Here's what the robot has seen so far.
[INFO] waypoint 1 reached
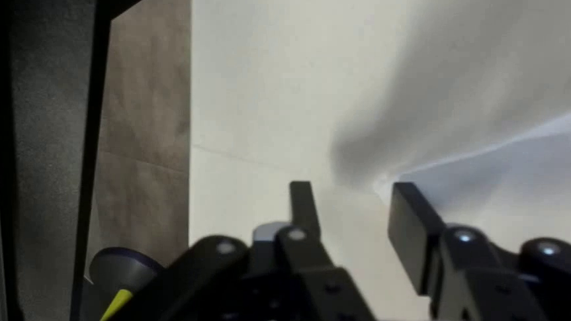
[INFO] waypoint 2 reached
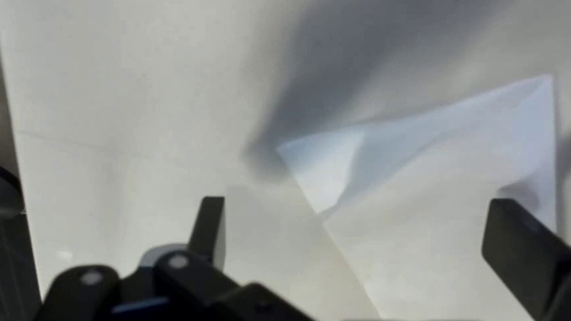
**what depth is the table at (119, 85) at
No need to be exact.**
14 centimetres.

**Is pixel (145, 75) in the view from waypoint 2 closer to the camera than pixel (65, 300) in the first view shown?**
Yep.

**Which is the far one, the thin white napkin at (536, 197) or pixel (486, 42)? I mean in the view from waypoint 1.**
The thin white napkin at (536, 197).

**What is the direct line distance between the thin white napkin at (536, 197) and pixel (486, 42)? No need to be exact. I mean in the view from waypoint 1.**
6 centimetres.

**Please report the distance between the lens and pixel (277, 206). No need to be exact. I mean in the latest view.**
19 centimetres.

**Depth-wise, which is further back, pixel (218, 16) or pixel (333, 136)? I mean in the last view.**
Pixel (333, 136).

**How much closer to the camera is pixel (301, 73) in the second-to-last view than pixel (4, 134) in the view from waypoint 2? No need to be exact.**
132 centimetres.

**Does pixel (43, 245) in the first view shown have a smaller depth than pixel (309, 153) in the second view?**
Nope.

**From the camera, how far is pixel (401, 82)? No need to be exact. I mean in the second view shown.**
14 centimetres.

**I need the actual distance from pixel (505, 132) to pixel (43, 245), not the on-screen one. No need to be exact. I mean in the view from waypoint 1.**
30 centimetres.

